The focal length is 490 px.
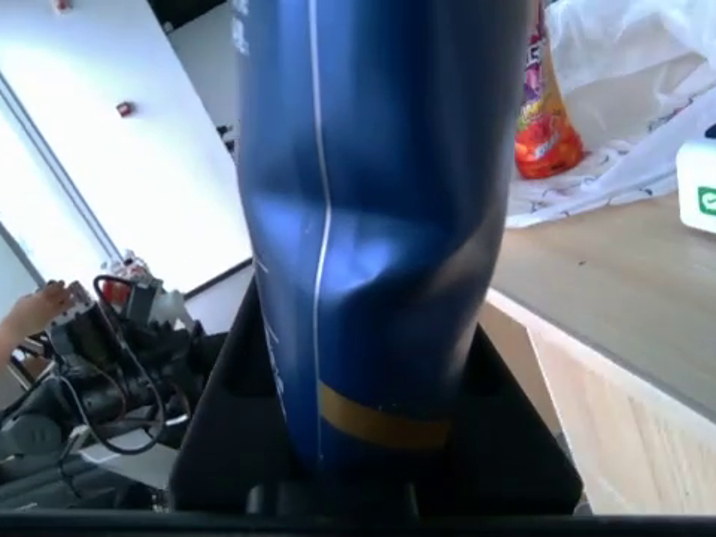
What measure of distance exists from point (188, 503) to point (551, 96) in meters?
0.502

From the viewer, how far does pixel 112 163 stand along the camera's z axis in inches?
134.58

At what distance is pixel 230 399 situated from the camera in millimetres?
77

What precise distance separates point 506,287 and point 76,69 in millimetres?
3807

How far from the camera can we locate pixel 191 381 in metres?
0.501

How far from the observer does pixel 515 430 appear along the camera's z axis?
0.078m

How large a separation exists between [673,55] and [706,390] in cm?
43.3

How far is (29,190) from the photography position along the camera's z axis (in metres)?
3.243

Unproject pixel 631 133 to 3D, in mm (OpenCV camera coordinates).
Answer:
(270, -135, 509)

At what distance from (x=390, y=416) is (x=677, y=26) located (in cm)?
58.0

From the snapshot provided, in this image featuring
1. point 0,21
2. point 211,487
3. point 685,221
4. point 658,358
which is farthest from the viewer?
point 0,21

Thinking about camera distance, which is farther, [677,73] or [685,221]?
[677,73]

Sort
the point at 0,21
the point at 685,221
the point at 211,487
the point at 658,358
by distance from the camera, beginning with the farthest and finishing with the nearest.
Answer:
the point at 0,21, the point at 685,221, the point at 658,358, the point at 211,487

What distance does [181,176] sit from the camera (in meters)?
3.576

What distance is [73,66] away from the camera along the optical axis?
125.73 inches

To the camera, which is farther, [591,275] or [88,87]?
[88,87]

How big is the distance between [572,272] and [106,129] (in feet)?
12.308

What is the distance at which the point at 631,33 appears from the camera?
527 mm

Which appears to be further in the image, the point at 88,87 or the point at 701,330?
the point at 88,87

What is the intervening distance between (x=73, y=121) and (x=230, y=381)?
394.1cm

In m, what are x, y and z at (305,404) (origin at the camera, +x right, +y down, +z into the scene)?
(-0.007, 0.018, 0.064)

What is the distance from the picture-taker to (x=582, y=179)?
1.490 ft

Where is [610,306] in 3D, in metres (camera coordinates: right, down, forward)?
(0.149, 0.023, 0.305)
